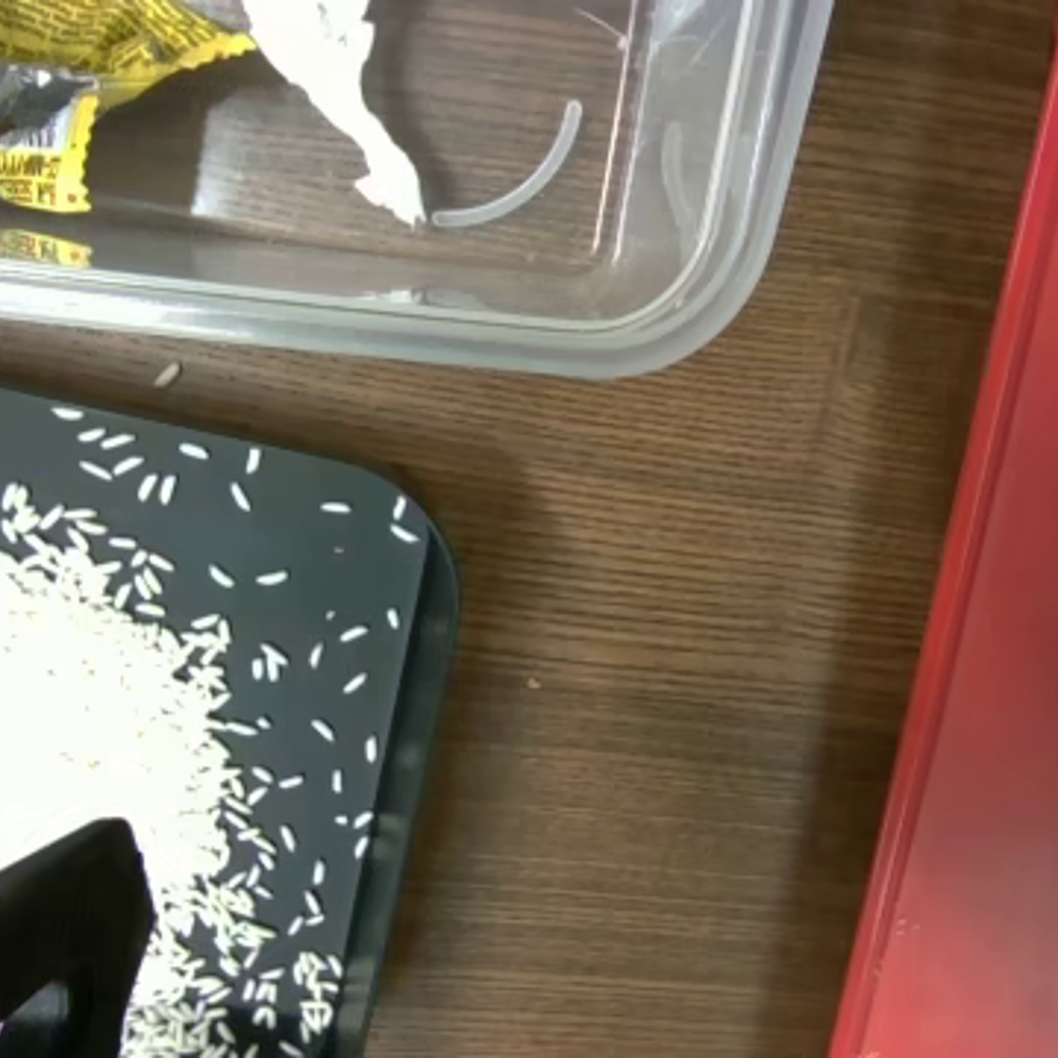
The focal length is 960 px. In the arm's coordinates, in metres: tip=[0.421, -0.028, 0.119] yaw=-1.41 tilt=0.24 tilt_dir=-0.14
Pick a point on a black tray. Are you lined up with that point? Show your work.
Black tray: pixel (368, 562)
Where the gripper would land: (572, 550)
Offset right in the image ≈ -0.046 m
Offset up in the image ≈ -0.002 m
Image right, in the arm's axes = (cos(yaw), sin(yaw)) = (cos(-1.41), sin(-1.41)) = (0.160, -0.987)
Image up, in the arm's axes = (-sin(yaw), cos(yaw)) = (0.987, 0.160)
Move = offset right · image right + offset up · image up = -0.046 · (0.160, -0.987) + (-0.002) · (0.987, 0.160) = (-0.009, 0.045) m
Target = tip + move = (0.421, -0.028) + (-0.009, 0.045) = (0.412, 0.017) m
Distance to move = √((-0.009)² + 0.045²) = 0.046 m
Lined up (within 0.02 m)? 0.046 ≥ 0.02, so no
